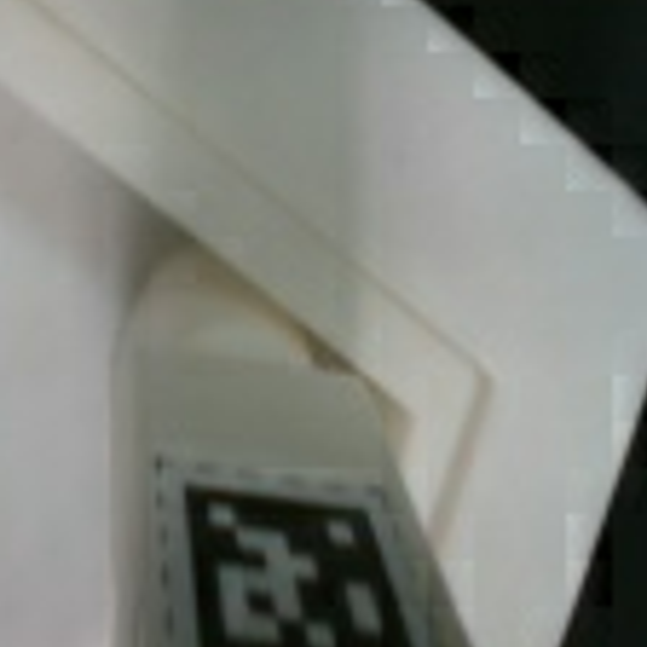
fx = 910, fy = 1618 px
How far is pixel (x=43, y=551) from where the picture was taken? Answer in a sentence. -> The estimated depth of pixel (x=43, y=551) from the camera is 148 mm.
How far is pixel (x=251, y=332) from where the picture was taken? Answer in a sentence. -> The estimated depth of pixel (x=251, y=332) from the camera is 127 mm.
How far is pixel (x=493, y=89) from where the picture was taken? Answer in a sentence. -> The estimated depth of pixel (x=493, y=89) from the camera is 123 mm.
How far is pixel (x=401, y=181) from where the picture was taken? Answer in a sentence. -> The estimated depth of pixel (x=401, y=181) from the camera is 123 mm.
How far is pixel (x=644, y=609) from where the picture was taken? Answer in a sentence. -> The estimated depth of pixel (x=644, y=609) from the camera is 175 mm.
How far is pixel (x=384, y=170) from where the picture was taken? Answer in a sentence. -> The estimated depth of pixel (x=384, y=170) from the camera is 122 mm.
